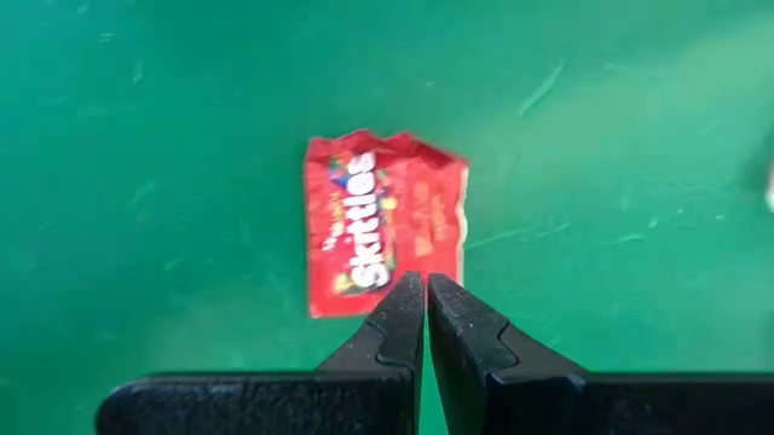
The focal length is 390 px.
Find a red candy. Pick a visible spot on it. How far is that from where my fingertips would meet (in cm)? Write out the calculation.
Where the fingertips would meet: pixel (426, 289), depth ≈ 11.0 cm
Red candy: pixel (385, 185), depth ≈ 17.0 cm
Forward = object depth - fingertip depth = 17.0 - 11.0 = 6.0 cm
Right of the fingertips ≈ -1.2 cm
Down from the fingertips ≈ -3.5 cm
Distance = √(forward² + right² + down²) = √(6.0² + (-1.2)² + (-3.5)²) = 7.0 cm
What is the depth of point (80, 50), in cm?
14.7
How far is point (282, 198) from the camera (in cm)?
16.8
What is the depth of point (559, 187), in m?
0.20
